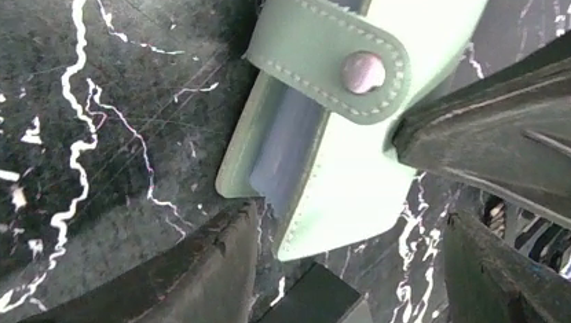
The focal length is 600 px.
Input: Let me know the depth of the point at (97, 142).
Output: 14.3 centimeters.
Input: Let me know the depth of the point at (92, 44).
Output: 13.1 centimeters.
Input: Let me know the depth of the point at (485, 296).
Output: 9.9 centimeters.
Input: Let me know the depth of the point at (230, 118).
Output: 16.9 centimeters.
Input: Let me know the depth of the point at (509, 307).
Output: 8.3 centimeters.
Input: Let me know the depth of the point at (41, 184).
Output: 13.9 centimeters.
